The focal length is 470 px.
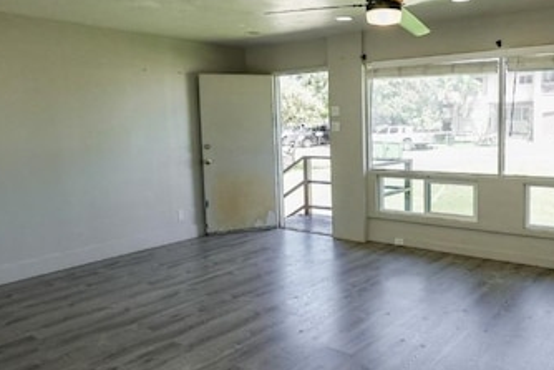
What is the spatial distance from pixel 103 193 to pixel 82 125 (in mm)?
774

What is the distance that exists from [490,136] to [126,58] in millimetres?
4126

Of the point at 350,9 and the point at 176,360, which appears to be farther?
the point at 350,9

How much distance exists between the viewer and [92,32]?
17.6 feet

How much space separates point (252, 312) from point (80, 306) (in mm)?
1485

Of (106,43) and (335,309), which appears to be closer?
(335,309)

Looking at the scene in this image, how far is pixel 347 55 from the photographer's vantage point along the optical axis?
18.2 ft

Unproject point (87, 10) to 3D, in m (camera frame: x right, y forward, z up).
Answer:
(-1.69, 4.58, 1.60)

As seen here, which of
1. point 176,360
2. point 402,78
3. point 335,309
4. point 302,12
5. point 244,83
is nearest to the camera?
point 176,360

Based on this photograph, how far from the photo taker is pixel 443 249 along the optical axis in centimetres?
504

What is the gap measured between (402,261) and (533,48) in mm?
2460

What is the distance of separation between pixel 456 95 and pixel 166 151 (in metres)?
3.57

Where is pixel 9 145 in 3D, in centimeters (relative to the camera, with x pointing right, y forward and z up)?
(-247, 492, 39)

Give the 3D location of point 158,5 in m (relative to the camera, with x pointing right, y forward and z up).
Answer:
(-1.00, 4.30, 1.58)

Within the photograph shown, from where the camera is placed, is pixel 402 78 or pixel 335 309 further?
pixel 402 78

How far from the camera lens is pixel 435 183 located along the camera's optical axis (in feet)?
16.9

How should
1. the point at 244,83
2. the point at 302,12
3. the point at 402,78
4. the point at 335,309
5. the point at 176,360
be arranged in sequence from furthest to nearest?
the point at 244,83 > the point at 402,78 > the point at 302,12 > the point at 335,309 > the point at 176,360

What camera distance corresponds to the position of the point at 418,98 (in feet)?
16.8

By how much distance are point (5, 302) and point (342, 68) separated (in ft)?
13.3

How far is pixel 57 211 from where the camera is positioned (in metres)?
5.27

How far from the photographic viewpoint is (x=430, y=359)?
2.85m

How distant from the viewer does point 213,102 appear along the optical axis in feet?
20.8

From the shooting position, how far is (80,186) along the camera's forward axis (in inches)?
214
